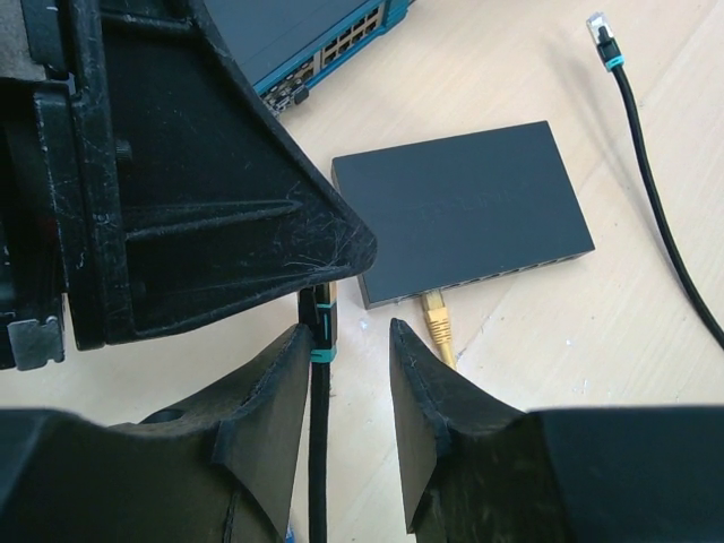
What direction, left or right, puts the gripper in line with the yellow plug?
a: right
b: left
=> a
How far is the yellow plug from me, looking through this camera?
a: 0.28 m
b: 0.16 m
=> a
